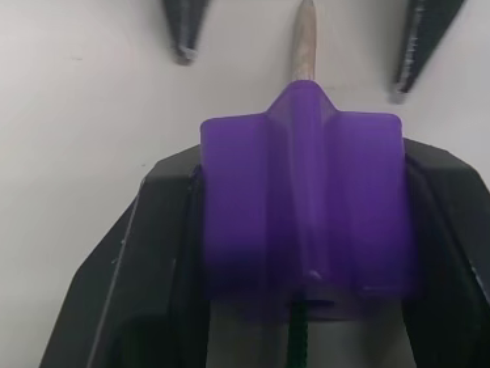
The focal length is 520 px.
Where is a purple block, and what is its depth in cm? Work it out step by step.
Pixel: (307, 221)
Endpoints: (204, 203), (406, 197)
Apparent span = sqrt((406 - 204)^2 + (203 - 197)^2) = 202 px
Real span: about 2.9 cm
Depth = focal length * real span / apparent span = 520 * 2.9 / 202 = 7.5 cm
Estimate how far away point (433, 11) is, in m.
0.099
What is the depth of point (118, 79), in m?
0.113
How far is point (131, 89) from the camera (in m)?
0.111
